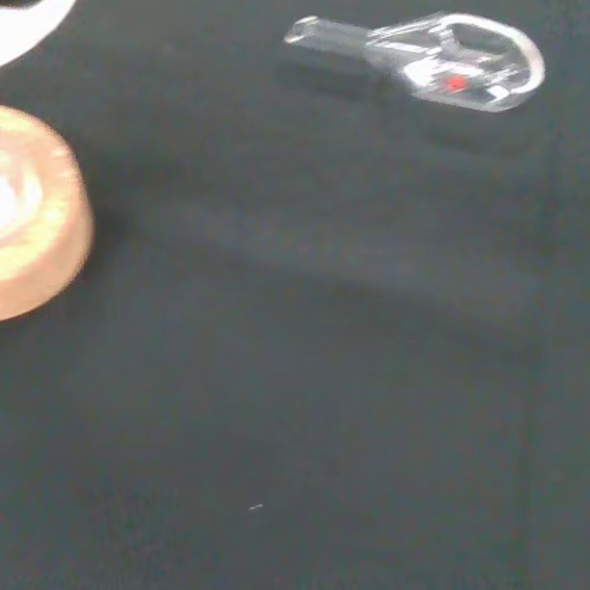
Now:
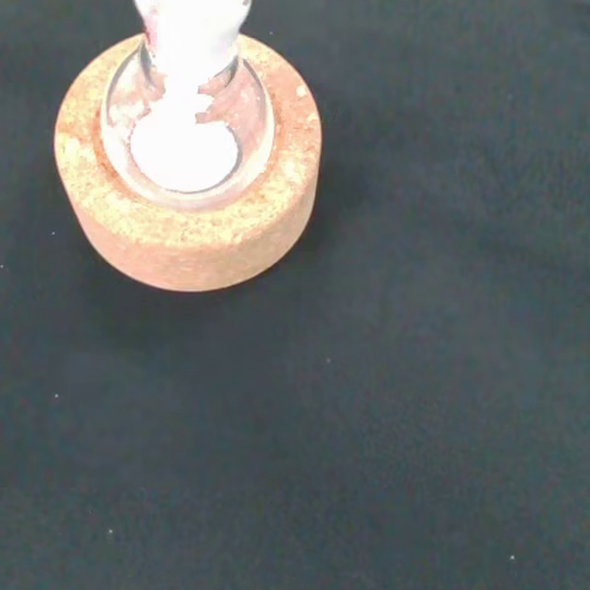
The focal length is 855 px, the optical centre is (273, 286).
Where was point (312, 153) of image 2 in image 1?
[70, 201]
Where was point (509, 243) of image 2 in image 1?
[250, 259]
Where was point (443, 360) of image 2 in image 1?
[199, 357]
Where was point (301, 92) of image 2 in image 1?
[57, 153]
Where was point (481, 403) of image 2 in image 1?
[230, 388]
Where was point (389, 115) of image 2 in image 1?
[150, 165]
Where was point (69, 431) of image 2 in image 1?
out of view
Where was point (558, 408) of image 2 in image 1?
[292, 384]
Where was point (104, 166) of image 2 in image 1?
out of view
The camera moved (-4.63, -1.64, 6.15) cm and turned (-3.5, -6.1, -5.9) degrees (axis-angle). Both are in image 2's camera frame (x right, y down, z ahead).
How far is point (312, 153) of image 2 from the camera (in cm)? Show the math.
Same point in image 1: (70, 201)
Lens distortion: small
Without the rotation = (70, 201) rotated by (3.5, 6.1, 5.9) degrees = (175, 134)
Shift in x = 175 - 312 = -137 px
Pixels from centre = 175 - 273 = -98 px
Depth = (focal length * move right - pixels from centre * move ahead) / shift = (855 * (-4.63) - (-98) * 6.15) / (-137) = (-3958.65 - (-602.7)) / (-137) = -3355.95 / (-137) = 24.5 cm
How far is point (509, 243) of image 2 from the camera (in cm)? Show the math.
Same point in image 1: (250, 259)
Lens distortion: small
Without the rotation = (250, 259) rotated by (3.5, 6.1, 5.9) degrees = (347, 209)
Shift in x = 347 - 509 = -162 px
Pixels from centre = 347 - 273 = 74 px
Depth = (focal length * move right - pixels from centre * move ahead) / shift = (855 * (-4.63) - 74 * 6.15) / (-162) = (-3958.65 - 455.1) / (-162) = -4413.75 / (-162) = 27.2 cm
